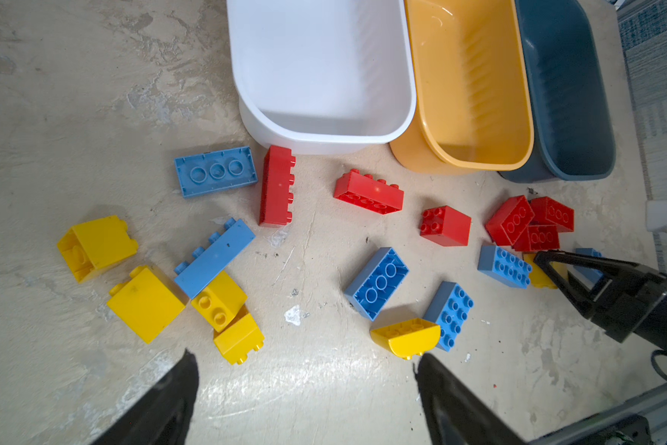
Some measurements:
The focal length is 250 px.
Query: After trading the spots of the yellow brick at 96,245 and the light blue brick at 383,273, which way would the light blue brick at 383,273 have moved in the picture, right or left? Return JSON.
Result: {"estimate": "left"}
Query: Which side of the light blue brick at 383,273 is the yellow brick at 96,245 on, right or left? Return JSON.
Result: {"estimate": "left"}
